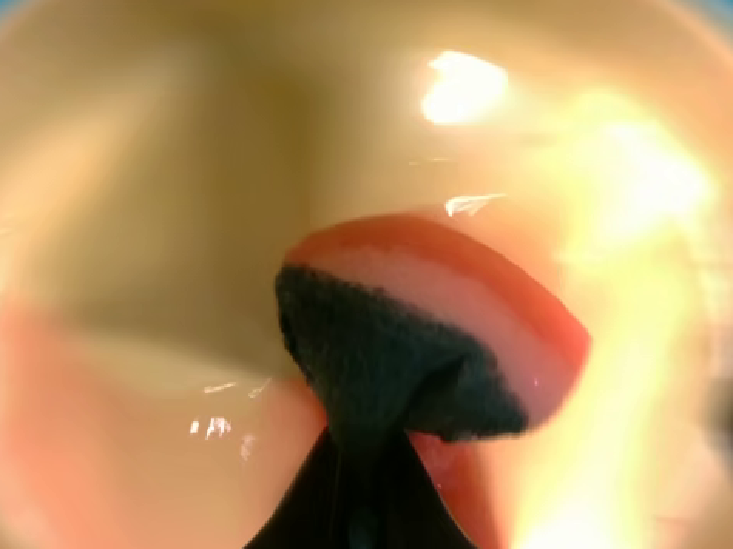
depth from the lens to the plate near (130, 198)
~3.7 inches
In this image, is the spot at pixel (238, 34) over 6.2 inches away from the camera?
no
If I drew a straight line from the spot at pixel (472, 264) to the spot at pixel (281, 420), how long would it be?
~2.0 inches
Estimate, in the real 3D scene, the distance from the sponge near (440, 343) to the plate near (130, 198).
~2.6 inches
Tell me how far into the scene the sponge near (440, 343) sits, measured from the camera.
~3.9 inches
